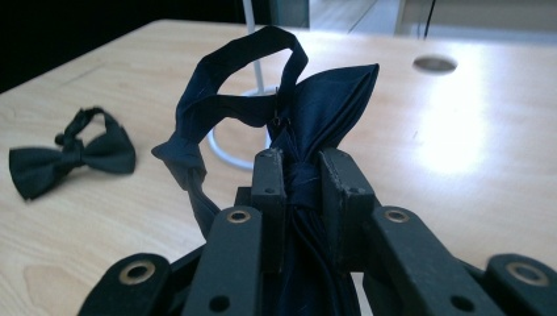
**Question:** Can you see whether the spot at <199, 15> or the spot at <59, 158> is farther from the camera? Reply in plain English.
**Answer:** The spot at <199, 15> is deeper.

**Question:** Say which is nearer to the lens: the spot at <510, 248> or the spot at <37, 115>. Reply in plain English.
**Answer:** The spot at <510, 248>, by the look of it.

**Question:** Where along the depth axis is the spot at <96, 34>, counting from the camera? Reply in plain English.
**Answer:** Depth: 107.7 cm.

